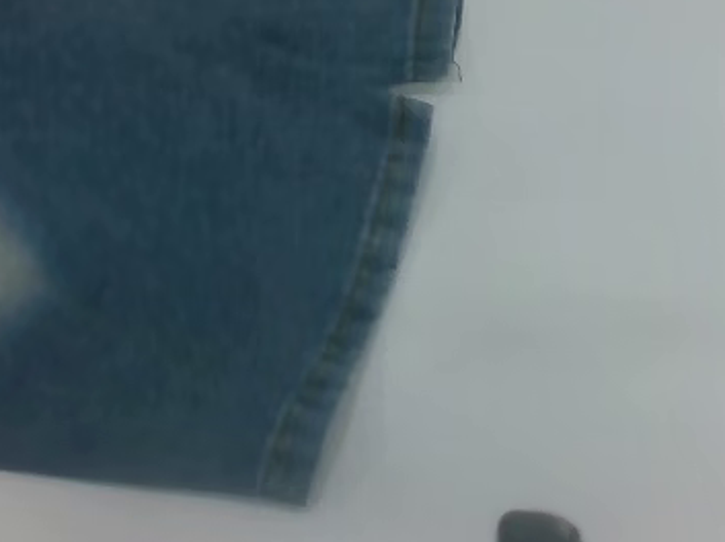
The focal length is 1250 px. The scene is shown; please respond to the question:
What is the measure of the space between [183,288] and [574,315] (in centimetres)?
14.8

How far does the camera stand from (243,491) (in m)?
0.428

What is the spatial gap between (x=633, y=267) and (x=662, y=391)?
0.053 m

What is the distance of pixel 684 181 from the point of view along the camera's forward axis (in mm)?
508

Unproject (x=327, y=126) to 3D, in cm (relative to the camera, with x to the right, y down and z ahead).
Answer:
(-1.4, -5.9, 50.8)

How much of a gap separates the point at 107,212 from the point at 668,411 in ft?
0.737

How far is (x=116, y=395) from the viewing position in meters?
0.445

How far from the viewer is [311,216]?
487 millimetres

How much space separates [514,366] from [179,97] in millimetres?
174

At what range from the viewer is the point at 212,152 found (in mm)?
501

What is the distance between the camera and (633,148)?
51.6 cm

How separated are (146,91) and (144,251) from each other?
0.073m

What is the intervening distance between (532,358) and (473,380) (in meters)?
0.025

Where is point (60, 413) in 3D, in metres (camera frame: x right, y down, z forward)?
(-0.106, 0.050, 0.442)

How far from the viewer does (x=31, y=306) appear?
0.464 m

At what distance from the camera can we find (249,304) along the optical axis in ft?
1.525

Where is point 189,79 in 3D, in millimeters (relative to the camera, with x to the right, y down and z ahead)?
(-70, -78, 510)

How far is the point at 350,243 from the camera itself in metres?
0.482
